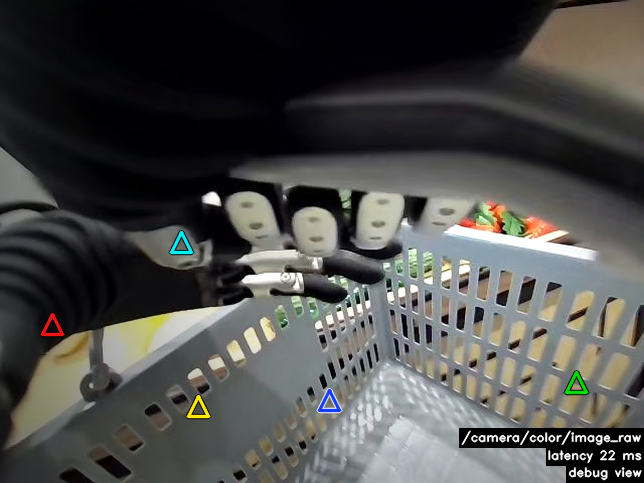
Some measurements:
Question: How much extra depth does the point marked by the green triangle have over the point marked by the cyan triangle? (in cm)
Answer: Roughly 12.4 cm

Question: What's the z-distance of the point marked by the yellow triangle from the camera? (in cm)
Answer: Roughly 19.8 cm

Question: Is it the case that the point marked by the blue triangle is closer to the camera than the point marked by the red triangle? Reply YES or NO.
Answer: NO

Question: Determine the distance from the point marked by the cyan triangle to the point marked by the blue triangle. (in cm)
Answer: Roughly 26.4 cm

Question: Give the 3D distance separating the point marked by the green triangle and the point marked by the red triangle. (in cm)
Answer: Roughly 31.5 cm

